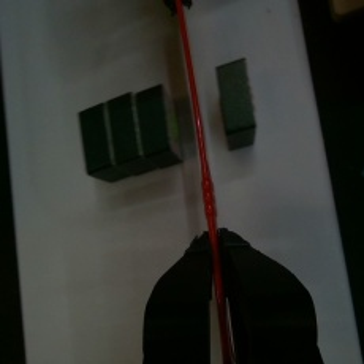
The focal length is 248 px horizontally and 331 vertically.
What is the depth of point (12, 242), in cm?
22.3
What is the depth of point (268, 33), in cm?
19.7
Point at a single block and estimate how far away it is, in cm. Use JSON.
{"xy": [239, 103], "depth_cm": 15.2}
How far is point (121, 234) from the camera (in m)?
0.20
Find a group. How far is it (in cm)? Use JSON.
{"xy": [127, 134], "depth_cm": 16.2}
